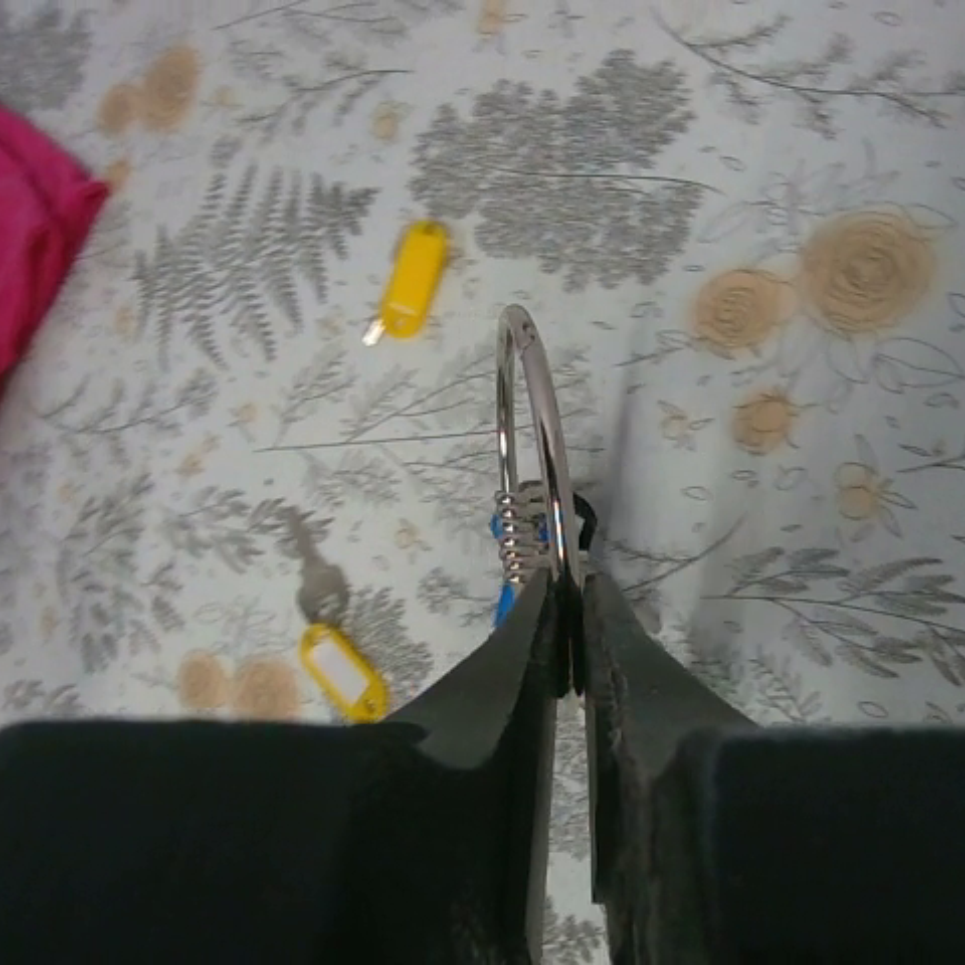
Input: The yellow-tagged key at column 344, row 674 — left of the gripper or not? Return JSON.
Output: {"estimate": true}
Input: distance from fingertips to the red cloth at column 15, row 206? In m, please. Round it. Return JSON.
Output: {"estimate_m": 0.44}
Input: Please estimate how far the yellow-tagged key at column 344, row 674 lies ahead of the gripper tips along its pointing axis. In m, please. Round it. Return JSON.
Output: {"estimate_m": 0.06}
